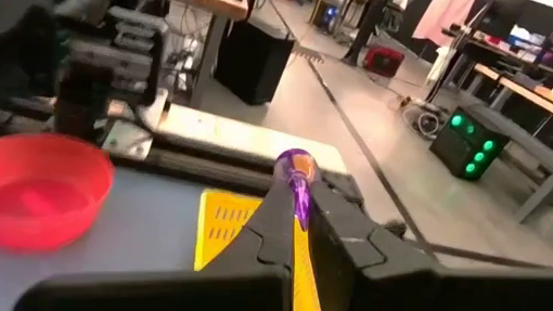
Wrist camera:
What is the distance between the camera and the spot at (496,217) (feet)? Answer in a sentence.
That's 8.7 feet.
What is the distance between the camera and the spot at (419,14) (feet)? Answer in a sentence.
That's 14.5 feet.
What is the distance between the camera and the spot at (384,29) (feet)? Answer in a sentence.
That's 15.3 feet.
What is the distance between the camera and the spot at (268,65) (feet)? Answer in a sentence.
That's 8.3 feet.
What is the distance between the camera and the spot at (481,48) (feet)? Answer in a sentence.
That's 10.8 feet.
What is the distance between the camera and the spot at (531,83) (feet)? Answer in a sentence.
That's 9.7 feet.
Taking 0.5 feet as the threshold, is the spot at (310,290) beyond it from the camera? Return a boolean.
True
